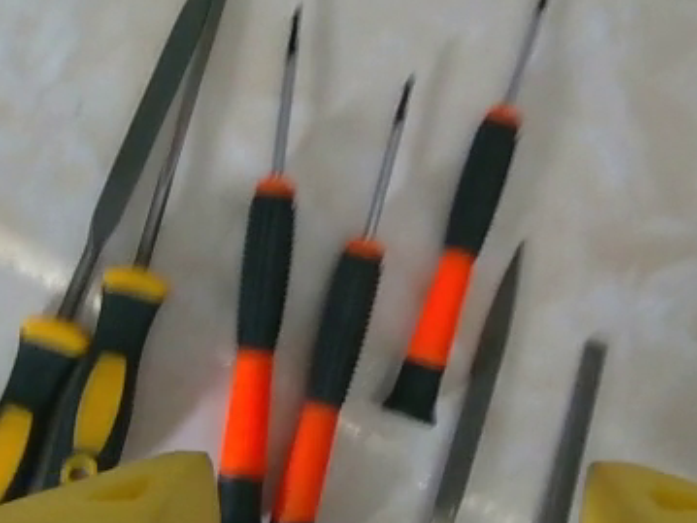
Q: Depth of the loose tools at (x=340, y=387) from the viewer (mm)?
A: Roughly 207 millimeters
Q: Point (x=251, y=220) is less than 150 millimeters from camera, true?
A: No
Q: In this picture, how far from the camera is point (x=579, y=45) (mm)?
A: Roughly 239 millimeters
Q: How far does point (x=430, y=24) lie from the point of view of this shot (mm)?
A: Roughly 229 millimeters
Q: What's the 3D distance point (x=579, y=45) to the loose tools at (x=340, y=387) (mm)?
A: Roughly 132 millimeters
